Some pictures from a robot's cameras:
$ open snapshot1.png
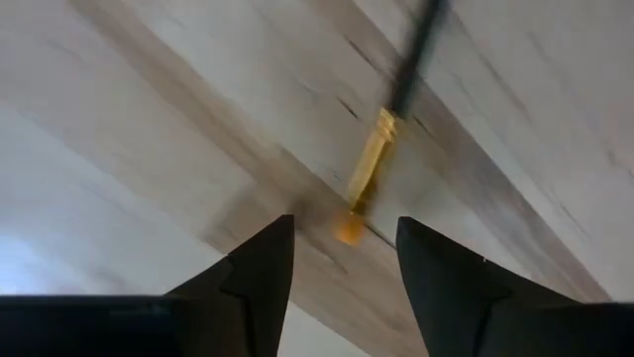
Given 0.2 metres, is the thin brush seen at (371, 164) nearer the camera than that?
yes
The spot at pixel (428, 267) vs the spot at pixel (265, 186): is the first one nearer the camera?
yes
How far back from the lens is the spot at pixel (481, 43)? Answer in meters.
0.100 metres
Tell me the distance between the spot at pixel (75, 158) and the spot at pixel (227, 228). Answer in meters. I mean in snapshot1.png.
0.052 metres
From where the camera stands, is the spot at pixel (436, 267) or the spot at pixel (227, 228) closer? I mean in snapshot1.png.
the spot at pixel (436, 267)
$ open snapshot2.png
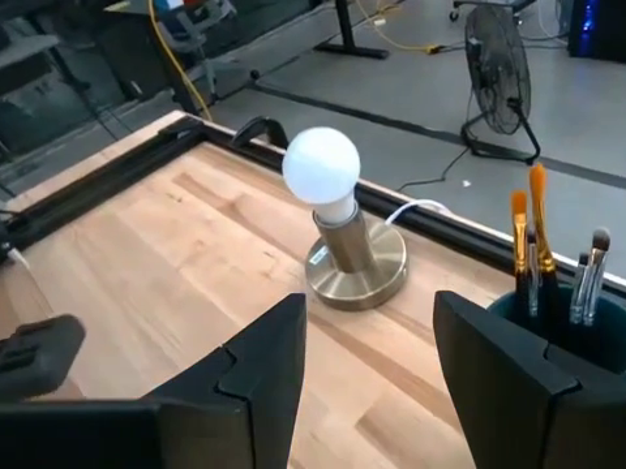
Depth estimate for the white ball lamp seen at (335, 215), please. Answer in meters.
0.333 metres
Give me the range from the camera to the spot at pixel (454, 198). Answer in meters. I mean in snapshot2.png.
1.692 metres
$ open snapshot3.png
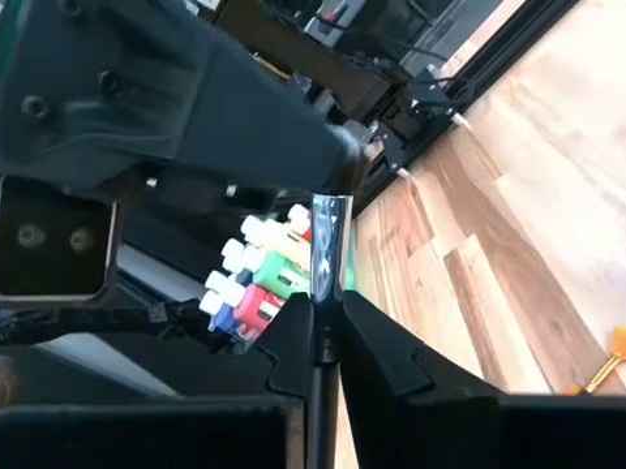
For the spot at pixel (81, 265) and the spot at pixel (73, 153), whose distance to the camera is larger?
the spot at pixel (81, 265)
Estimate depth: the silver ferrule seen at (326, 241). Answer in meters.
0.097 metres
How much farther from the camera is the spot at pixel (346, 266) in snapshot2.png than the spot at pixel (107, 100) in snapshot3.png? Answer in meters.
0.273 metres
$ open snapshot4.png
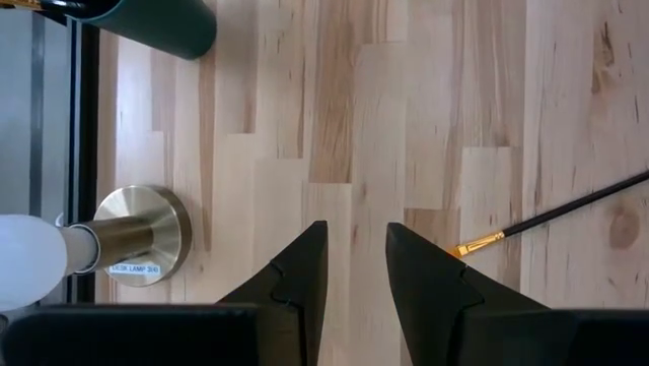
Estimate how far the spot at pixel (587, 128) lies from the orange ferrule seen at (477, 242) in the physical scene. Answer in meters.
0.115 metres
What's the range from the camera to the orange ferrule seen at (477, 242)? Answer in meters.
0.255 metres
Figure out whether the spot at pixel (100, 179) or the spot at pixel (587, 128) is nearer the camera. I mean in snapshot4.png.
the spot at pixel (587, 128)
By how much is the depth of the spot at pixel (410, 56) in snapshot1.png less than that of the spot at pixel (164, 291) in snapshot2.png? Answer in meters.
0.358 metres
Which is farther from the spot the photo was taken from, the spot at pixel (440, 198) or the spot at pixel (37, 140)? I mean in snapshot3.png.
the spot at pixel (440, 198)
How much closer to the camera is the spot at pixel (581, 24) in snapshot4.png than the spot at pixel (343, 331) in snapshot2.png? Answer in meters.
0.121 metres
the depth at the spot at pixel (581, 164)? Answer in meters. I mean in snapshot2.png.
1.664 metres
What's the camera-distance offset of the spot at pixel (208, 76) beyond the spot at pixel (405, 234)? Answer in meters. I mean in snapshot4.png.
0.220 metres
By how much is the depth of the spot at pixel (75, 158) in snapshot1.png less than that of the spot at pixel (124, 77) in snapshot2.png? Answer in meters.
3.173 metres
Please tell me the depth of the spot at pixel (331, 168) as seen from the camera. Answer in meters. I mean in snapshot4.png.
0.285 metres
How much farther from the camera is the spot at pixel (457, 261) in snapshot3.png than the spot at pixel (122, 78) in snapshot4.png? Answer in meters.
0.117 metres
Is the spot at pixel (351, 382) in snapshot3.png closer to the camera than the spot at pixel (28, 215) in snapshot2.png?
yes
